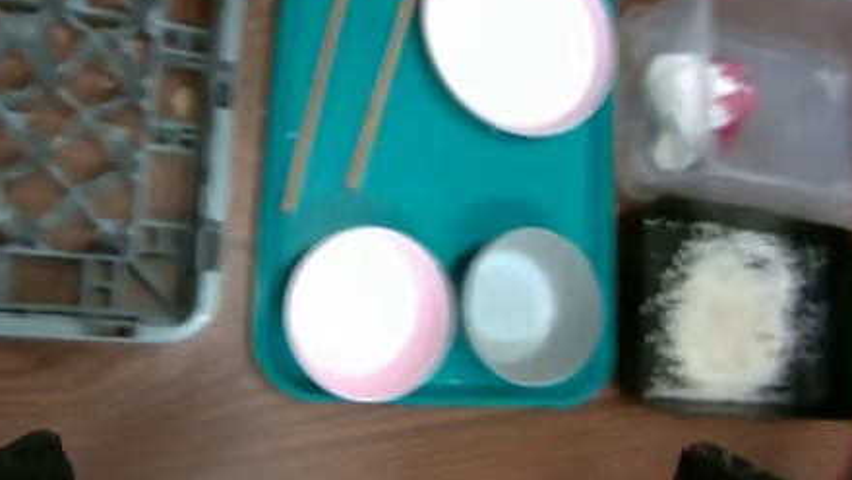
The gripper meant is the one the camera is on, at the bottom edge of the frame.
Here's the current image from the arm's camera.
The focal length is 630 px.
(1) How far left or right of the fingertips is the teal tray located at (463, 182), in meters?
Solution: 0.074m to the right
(2) tcp to the teal tray along the approach axis, how far
Measure in meters.
Solution: roughly 0.422m
(3) What is the Euclidean distance from the gripper fingertips to the pink bowl located at (368, 293), in meters?
Solution: roughly 0.368m
